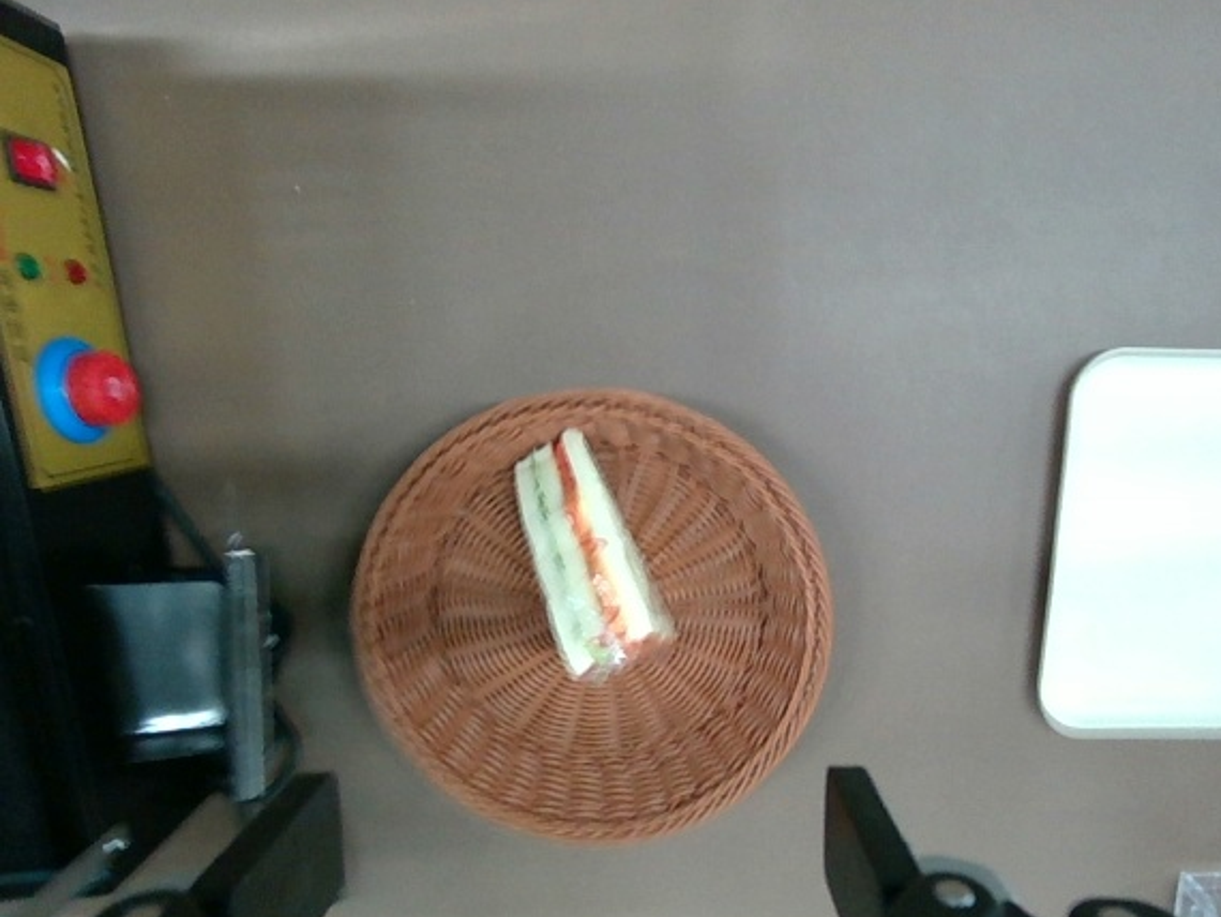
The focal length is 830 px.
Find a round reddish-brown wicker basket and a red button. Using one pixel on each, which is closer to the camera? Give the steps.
Round reddish-brown wicker basket: at (429, 710), depth ≈ 54.1 cm
Red button: at (86, 388), depth ≈ 45.0 cm
Depths: 45.0 < 54.1
Closer: red button
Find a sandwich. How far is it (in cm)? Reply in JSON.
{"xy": [579, 564], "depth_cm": 45.5}
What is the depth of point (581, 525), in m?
0.467
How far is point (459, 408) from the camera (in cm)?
53.6
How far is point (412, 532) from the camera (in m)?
0.513
